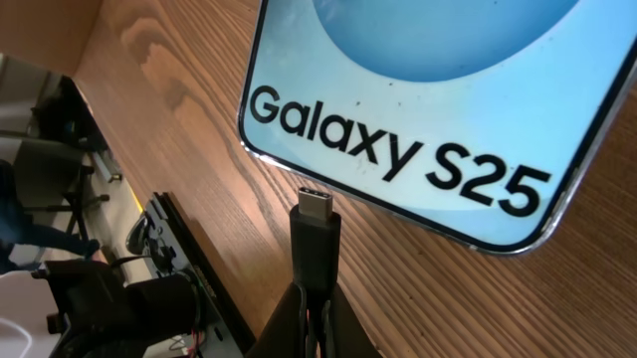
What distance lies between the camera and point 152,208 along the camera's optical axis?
415 millimetres

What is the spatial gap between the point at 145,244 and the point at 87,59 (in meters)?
0.426

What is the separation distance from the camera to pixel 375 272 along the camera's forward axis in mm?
264

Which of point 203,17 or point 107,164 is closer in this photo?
point 203,17

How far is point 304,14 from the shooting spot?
0.228 feet

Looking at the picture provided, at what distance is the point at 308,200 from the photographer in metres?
0.084

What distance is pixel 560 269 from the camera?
0.199 m

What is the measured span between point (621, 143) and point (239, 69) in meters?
0.337

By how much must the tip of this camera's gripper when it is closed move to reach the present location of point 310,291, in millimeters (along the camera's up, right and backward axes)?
(3, -1, 5)

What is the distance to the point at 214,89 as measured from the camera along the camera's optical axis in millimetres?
387

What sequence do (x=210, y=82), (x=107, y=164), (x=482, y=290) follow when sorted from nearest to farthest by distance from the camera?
(x=482, y=290), (x=210, y=82), (x=107, y=164)

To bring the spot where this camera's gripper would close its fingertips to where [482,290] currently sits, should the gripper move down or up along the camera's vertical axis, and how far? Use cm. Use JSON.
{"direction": "down", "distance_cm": 4.3}

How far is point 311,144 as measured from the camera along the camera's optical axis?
0.239 feet

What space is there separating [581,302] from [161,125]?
474 mm

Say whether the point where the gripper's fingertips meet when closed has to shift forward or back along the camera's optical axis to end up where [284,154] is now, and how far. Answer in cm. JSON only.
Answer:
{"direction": "back", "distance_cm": 1.8}

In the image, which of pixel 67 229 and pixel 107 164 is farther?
pixel 67 229

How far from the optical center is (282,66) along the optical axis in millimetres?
73

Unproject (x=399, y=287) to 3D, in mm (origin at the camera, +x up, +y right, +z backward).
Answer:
(-86, 66, -253)

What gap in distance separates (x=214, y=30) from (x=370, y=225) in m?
0.304

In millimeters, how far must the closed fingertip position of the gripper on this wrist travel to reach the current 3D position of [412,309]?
182

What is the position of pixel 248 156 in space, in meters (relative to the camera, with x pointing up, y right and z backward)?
(0.023, -0.073, -0.352)

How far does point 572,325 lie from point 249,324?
27.6 cm

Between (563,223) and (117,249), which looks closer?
(563,223)

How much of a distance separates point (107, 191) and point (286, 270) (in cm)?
240.1

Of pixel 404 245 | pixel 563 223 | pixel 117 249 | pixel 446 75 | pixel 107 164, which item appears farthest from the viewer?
pixel 107 164

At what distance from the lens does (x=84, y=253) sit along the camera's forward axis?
221.6cm

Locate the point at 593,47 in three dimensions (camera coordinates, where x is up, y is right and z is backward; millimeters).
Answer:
(20, 42, -48)
